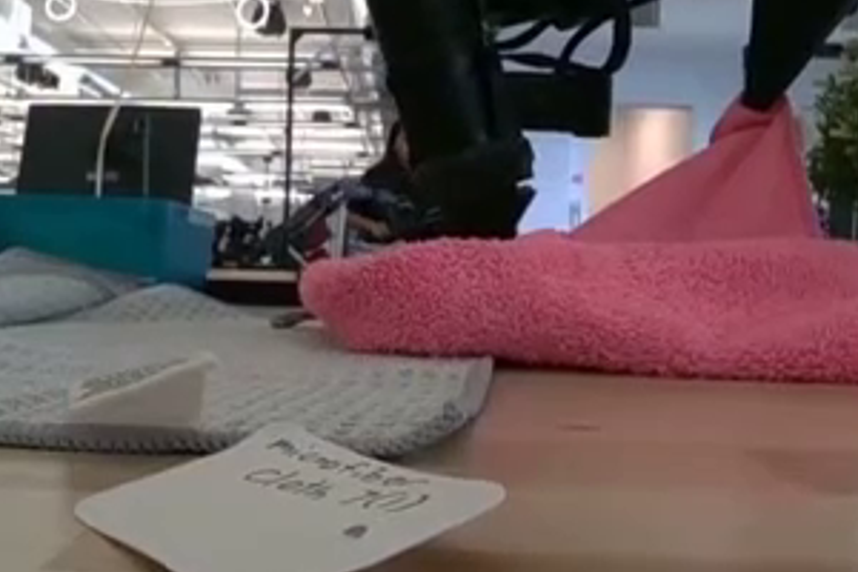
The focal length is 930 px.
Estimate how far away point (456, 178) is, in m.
0.41
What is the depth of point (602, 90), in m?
0.47
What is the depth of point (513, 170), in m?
0.41
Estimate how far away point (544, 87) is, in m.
0.47
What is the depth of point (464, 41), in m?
0.48
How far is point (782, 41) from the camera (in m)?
0.41
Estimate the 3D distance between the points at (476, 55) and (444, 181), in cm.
9.4
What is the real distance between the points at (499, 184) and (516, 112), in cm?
7.4
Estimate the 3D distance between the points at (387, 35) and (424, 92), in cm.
3.7
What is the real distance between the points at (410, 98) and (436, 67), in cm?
2.2
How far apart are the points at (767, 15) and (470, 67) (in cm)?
14.3
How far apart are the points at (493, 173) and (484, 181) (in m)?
0.005
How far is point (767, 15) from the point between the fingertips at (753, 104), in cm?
4.0
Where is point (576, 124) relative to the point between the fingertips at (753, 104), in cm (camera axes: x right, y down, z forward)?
-7.0, 0.6, 5.2
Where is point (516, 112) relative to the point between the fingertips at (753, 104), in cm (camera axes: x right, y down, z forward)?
-10.0, 0.1, 5.0
